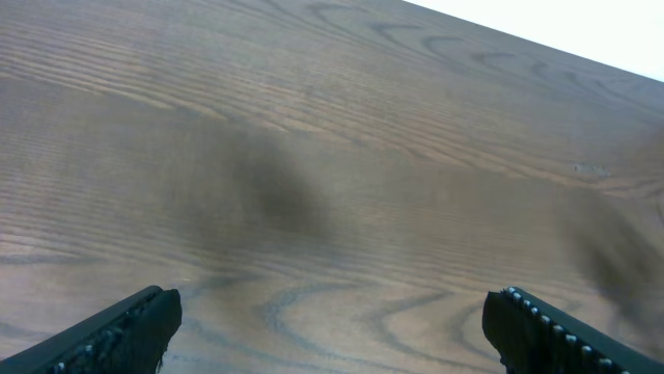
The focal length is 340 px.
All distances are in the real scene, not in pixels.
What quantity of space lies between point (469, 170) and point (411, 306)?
22.1cm

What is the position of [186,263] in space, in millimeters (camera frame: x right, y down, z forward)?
(-144, 74, 326)

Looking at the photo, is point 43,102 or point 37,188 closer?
point 37,188

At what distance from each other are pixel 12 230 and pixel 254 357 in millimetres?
245

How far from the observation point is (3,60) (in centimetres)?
36.3

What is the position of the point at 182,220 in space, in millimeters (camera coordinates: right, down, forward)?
(-156, 34, 343)

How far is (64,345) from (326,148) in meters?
0.379

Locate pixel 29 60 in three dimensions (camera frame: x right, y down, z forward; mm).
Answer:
(-339, -141, 371)

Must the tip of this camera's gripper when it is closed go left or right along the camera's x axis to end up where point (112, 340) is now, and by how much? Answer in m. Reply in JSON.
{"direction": "left", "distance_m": 0.047}

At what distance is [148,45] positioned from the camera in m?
0.424

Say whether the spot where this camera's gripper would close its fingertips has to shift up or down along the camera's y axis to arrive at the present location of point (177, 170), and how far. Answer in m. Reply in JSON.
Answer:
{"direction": "up", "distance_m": 0.052}

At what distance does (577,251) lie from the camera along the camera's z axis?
1.562 ft

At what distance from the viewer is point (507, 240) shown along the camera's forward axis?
1.473 ft

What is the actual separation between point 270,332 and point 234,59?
1.132 ft

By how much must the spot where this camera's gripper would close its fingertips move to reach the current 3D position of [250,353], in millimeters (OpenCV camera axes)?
(-77, 119, 214)

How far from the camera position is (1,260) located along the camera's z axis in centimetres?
28.7

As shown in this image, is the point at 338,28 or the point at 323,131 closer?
the point at 323,131

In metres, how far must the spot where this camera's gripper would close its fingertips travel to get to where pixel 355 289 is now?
0.279

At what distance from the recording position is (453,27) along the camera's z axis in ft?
2.068

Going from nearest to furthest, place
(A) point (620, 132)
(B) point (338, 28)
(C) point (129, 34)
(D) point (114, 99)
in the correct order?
(D) point (114, 99) → (C) point (129, 34) → (B) point (338, 28) → (A) point (620, 132)

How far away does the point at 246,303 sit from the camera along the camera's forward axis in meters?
0.326

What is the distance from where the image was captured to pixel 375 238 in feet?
1.297

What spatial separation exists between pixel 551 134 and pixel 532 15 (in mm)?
254

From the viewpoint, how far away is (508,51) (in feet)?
2.131

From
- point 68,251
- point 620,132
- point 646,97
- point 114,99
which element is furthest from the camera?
point 646,97

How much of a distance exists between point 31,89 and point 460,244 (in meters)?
0.519

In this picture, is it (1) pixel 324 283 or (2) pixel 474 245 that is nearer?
(1) pixel 324 283
